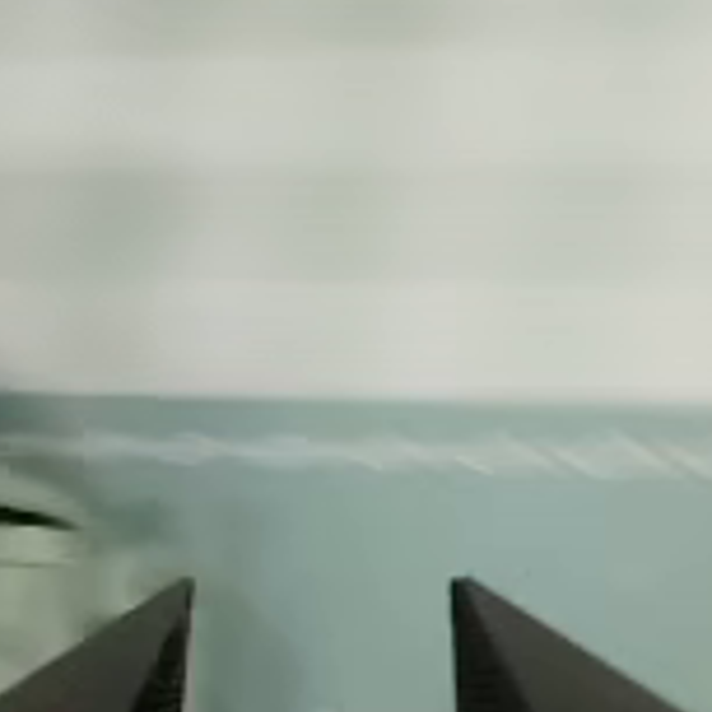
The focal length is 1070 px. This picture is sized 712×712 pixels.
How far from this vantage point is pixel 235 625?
1.213 feet

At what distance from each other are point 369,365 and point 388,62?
101 mm

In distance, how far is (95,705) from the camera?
0.14 meters

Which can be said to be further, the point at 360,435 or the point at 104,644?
the point at 360,435

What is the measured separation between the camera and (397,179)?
1.177ft

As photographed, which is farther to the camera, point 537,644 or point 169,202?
point 169,202

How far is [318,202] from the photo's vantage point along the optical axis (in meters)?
0.37

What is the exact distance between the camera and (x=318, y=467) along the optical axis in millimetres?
364

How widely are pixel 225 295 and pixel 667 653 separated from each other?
7.39 inches

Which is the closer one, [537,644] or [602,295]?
[537,644]

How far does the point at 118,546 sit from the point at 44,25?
0.19m

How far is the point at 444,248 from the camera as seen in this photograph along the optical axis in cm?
35.5

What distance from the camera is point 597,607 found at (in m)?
0.34

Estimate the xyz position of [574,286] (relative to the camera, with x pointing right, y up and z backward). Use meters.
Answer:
(0.070, 0.022, -0.344)

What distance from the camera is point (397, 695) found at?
1.169 ft

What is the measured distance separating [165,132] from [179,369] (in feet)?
0.28

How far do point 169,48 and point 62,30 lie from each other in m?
0.04

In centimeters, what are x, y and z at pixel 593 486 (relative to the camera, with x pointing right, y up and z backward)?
(7.6, -4.2, -34.2)

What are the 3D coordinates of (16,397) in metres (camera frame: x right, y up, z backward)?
(-0.127, -0.016, -0.393)

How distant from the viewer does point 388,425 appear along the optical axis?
0.36m

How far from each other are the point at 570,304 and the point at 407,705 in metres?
0.14
